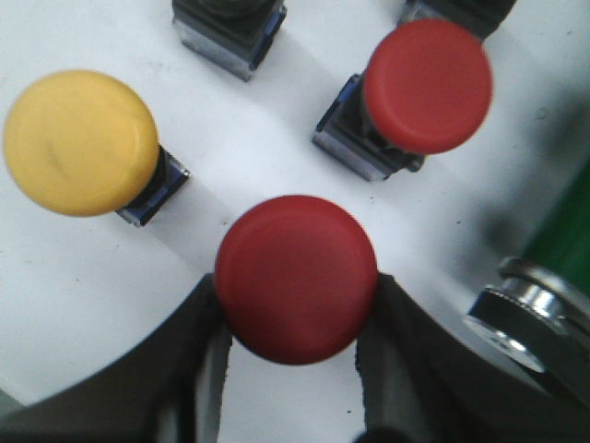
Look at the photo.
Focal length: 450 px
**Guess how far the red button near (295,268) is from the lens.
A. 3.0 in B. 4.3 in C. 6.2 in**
B

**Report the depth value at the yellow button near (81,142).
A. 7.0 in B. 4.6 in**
B

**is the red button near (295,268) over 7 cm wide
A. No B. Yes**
A

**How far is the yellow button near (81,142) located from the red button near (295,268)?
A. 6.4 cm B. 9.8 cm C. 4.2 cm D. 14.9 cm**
A

